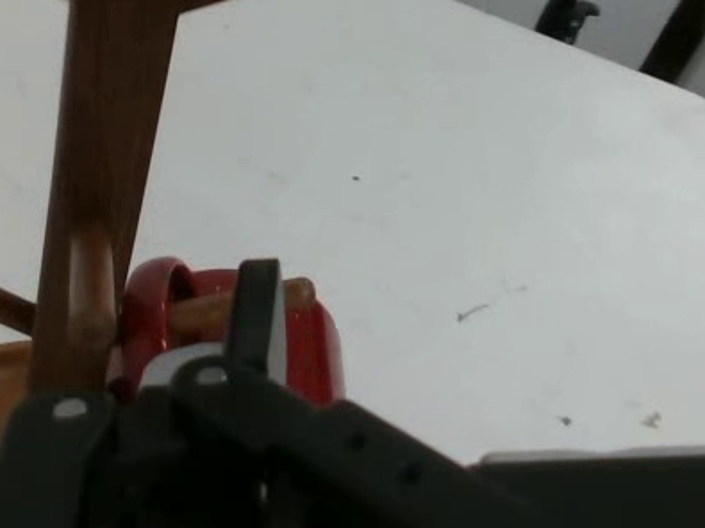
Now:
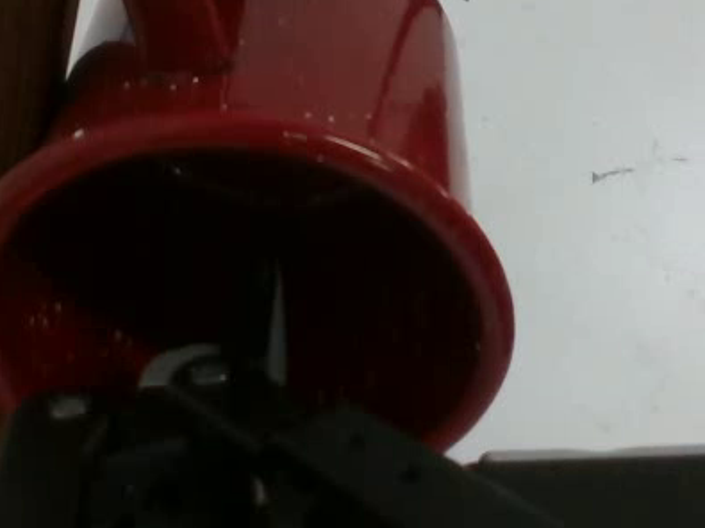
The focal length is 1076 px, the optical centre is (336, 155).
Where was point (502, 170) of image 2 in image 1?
[391, 326]
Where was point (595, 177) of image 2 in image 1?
[460, 317]
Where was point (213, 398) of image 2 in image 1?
on the gripper
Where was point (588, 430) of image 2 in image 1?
hidden
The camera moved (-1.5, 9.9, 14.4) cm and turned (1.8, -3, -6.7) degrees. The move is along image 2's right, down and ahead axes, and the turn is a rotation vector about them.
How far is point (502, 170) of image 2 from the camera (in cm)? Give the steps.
Same point in image 1: (391, 326)
Lens distortion: small
With the camera's turn undone = (391, 326) rotated by (-1.8, 3, 6.7) degrees = (425, 370)
Shift in y = 370 − 170 = 200 px
Pixels from centre = 370 − 155 = 215 px
Depth = (focal length × move down − pixels from centre × move ahead) ÷ shift = (1076 × 9.9 − 215 × 14.4) ÷ 200 = (10652.4 − 3096) ÷ 200 = 7556.4 ÷ 200 = 37.8 cm
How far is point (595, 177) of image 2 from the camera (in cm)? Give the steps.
Same point in image 1: (460, 317)
Lens distortion: small
With the camera's turn undone = (460, 317) rotated by (-1.8, 3, 6.7) degrees = (496, 370)
Shift in y = 370 − 177 = 193 px
Pixels from centre = 370 − 155 = 215 px
Depth = (focal length × move down − pixels from centre × move ahead) ÷ shift = (1076 × 9.9 − 215 × 14.4) ÷ 193 = (10652.4 − 3096) ÷ 193 = 7556.4 ÷ 193 = 39.2 cm
